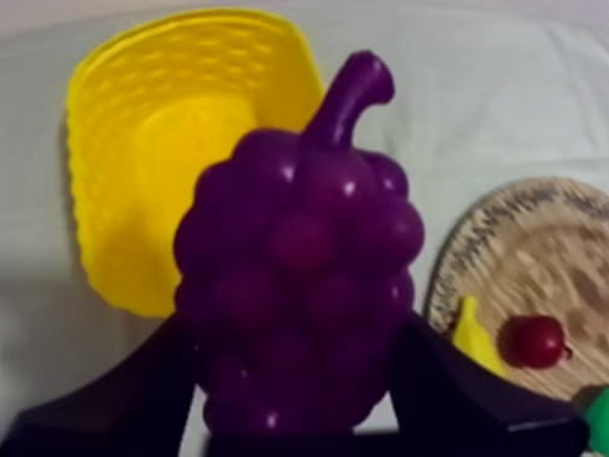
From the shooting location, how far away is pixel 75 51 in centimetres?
44.7

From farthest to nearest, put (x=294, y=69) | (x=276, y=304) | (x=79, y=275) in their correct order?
(x=79, y=275) > (x=294, y=69) > (x=276, y=304)

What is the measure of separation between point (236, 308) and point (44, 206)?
0.37m

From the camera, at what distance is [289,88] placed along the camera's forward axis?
14.83 inches

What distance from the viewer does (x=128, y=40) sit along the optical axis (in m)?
0.34

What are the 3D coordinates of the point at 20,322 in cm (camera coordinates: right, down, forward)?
(-26.0, 8.7, 36.9)

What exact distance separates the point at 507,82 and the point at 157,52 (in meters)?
0.38

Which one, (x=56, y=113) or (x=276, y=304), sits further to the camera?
(x=56, y=113)

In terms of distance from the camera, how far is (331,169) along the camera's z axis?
0.11 m

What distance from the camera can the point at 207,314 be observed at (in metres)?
0.11

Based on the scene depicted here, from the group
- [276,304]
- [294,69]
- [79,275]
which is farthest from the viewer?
[79,275]

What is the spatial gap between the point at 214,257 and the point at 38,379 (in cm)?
35.1

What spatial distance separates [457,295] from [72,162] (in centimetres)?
33.7

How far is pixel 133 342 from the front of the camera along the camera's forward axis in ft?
1.24

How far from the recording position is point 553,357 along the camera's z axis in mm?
367

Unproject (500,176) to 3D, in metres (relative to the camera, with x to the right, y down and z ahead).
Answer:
(0.203, -0.053, 0.455)

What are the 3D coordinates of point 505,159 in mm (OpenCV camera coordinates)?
(212, -72, 461)

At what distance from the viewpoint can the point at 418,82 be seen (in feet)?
1.56

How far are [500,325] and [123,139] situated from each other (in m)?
0.39

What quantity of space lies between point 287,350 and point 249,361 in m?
0.01

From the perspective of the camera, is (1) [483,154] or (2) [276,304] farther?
(1) [483,154]

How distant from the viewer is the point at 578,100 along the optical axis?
49.6 cm

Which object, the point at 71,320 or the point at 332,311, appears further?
the point at 71,320
